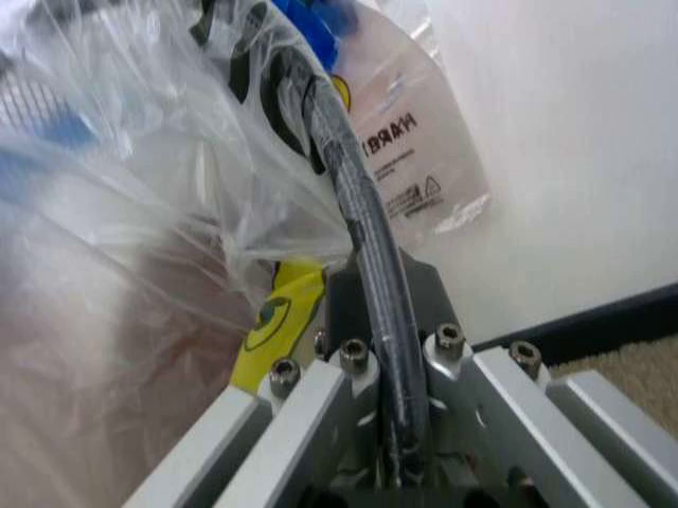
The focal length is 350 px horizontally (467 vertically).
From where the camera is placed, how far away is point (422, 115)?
369 mm

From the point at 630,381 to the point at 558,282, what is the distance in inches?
4.27

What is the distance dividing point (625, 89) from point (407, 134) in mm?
200

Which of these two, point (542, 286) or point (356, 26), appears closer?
point (356, 26)

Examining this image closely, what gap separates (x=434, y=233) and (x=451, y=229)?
20mm

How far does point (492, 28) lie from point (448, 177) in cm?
11.6

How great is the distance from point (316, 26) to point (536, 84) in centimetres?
21.7

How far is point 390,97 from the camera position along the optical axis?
372 mm

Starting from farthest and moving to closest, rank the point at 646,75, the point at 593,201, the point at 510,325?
the point at 510,325, the point at 593,201, the point at 646,75

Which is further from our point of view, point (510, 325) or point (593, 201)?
point (510, 325)

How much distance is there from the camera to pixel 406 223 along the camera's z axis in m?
0.42

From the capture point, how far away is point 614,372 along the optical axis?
393 millimetres

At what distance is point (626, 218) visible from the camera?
1.155ft

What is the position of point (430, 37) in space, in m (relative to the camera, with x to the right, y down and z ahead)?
(0.095, -0.163, 0.339)

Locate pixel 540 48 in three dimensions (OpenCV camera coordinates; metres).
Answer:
(0.192, -0.146, 0.318)

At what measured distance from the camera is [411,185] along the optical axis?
0.40m

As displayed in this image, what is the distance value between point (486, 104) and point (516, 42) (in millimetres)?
47

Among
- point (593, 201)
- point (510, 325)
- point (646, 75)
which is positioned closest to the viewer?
point (646, 75)

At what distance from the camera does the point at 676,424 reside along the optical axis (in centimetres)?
33.5

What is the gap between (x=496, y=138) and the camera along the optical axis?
1.176 ft

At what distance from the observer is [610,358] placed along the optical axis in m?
0.41

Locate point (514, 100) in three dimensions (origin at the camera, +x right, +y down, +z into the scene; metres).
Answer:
(0.179, -0.117, 0.340)
